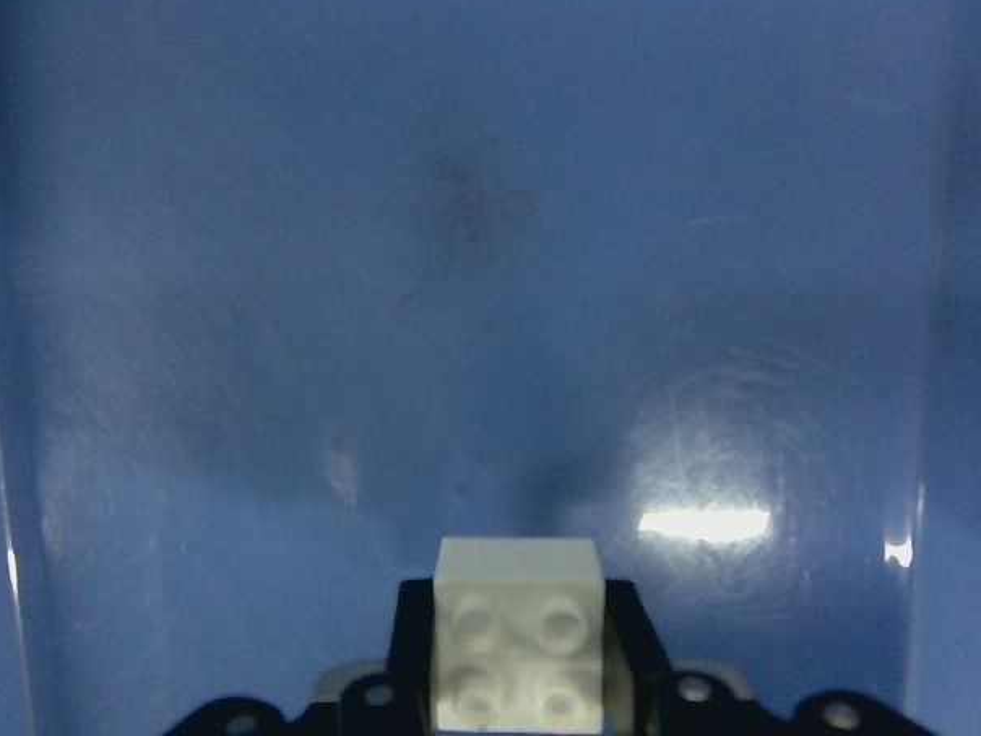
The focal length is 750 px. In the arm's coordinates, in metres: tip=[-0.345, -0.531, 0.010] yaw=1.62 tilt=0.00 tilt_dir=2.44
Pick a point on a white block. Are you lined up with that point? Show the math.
White block: pixel (518, 632)
Going straight down, the gripper lands at: (524, 619)
Error right in the image ≈ -0.003 m
Error up in the image ≈ 0.007 m
Image right, in the arm's axes = (cos(yaw), sin(yaw)) = (cos(1.62), sin(1.62)) = (-0.049, 0.999)
Image up, in the arm's axes = (-sin(yaw), cos(yaw)) = (-0.999, -0.049)
Move = error right · image right + error up · image up = -0.003 · (-0.049, 0.999) + 0.007 · (-0.999, -0.049) = (-0.007, -0.003) m
Goal = tip + move = (-0.345, -0.531) + (-0.007, -0.003) = (-0.352, -0.534) m
Distance to move = √((-0.007)² + (-0.003)²) = 0.008 m
Lined up (within 0.02 m)? 0.008 < 0.02, so yes
